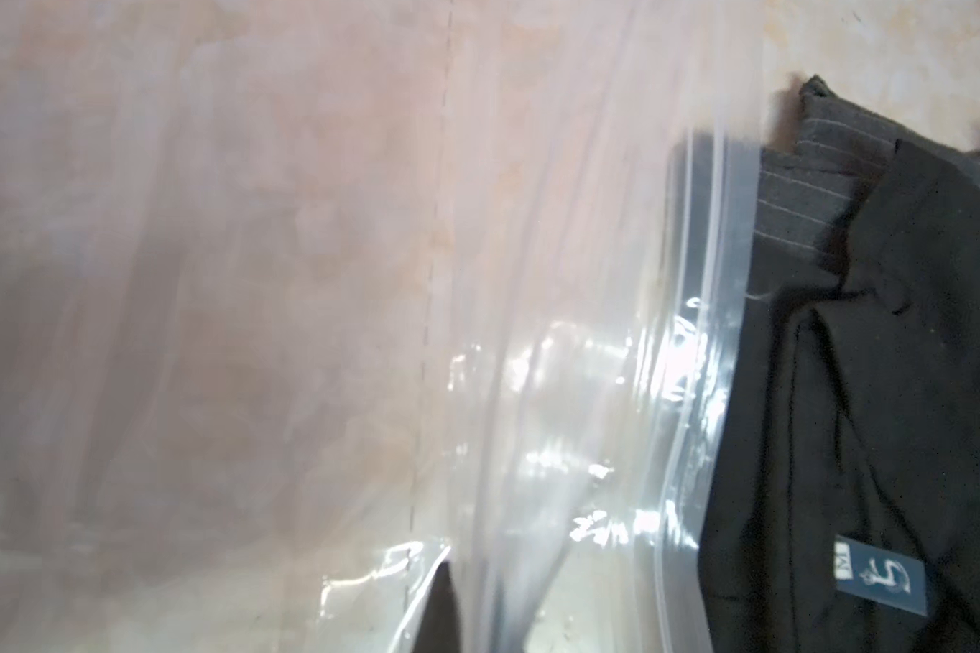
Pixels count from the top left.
<question>How far should the end effector advance along its axis to be level with the cloth near (951,440)? Use millimetres.</question>
<answer>82</answer>
<question>Which way is the cloth near (951,440) from the gripper, left or right?</question>
<answer>right</answer>
